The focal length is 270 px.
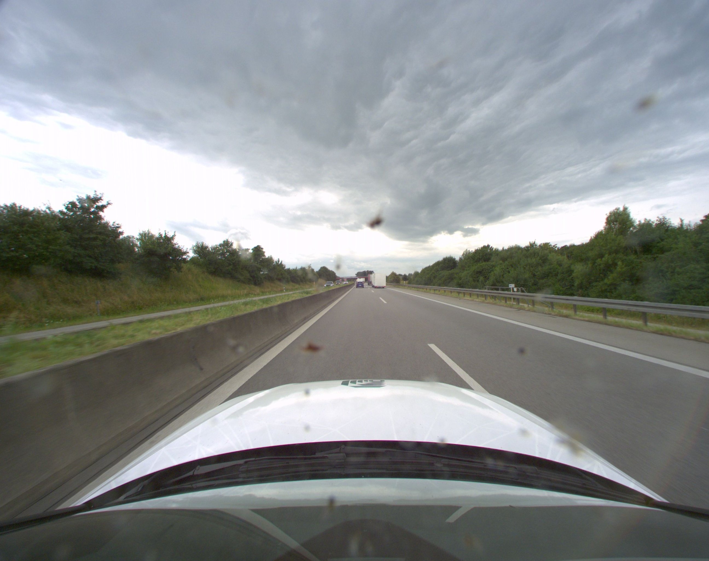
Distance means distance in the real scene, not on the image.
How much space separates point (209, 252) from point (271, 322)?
4116cm

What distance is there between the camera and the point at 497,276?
152 ft

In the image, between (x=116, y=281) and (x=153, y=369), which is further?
(x=116, y=281)

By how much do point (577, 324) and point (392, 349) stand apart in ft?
22.4

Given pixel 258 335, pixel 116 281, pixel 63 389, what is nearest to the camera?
pixel 63 389

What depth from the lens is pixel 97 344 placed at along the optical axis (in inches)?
120

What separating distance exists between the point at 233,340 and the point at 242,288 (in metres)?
44.2

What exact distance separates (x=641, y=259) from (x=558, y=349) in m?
34.3

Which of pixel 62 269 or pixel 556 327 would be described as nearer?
pixel 556 327

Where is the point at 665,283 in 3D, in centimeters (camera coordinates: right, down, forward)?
(2625, 40, 2275)

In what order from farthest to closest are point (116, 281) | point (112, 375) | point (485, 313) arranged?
point (116, 281), point (485, 313), point (112, 375)

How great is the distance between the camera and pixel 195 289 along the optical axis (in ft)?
108

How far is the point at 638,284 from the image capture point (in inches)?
1138

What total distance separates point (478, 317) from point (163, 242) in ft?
112

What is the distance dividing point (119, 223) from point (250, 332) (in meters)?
27.5

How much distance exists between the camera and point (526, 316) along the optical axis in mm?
10443

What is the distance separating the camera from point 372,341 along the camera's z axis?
6539mm

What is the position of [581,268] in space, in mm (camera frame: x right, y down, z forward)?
(26310, -1195, 31425)

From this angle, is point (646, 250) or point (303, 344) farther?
point (646, 250)

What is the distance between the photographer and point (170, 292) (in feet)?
94.1

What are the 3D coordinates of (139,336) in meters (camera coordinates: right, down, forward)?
(-3.11, 0.80, 3.76)

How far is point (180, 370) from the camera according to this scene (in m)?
3.64

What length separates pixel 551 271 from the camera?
135 ft
